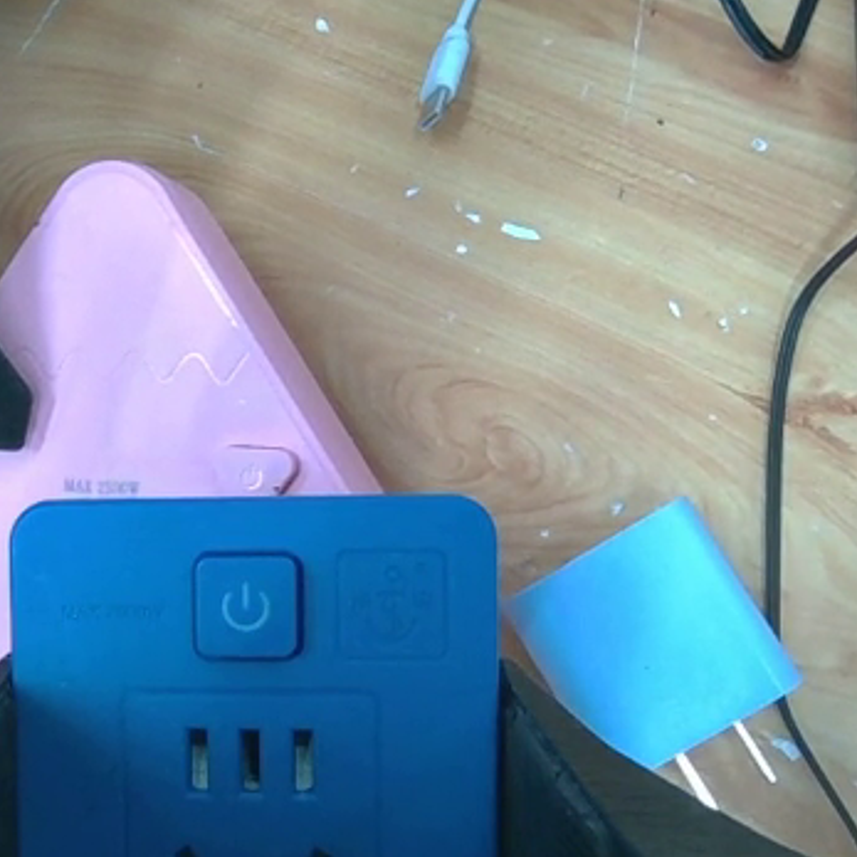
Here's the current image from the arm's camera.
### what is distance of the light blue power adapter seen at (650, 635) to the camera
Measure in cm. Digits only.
20.0

